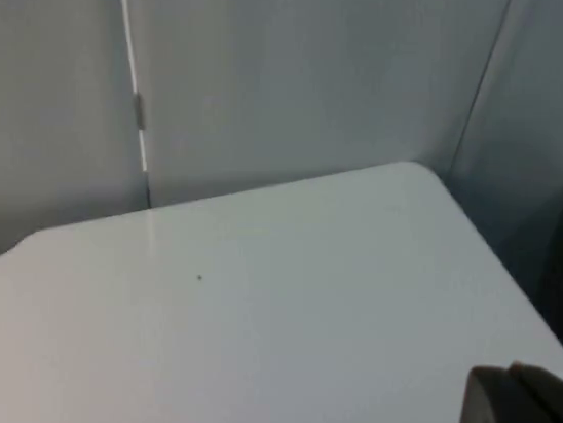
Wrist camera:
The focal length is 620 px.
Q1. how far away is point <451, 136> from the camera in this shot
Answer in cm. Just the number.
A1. 81.3

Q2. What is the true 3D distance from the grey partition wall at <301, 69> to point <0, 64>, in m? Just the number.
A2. 0.295

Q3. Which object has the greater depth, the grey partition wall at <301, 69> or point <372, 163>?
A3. point <372, 163>

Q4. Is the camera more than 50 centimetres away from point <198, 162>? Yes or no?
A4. Yes

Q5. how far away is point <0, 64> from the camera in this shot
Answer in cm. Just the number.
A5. 58.1

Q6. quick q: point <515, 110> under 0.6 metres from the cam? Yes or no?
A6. No

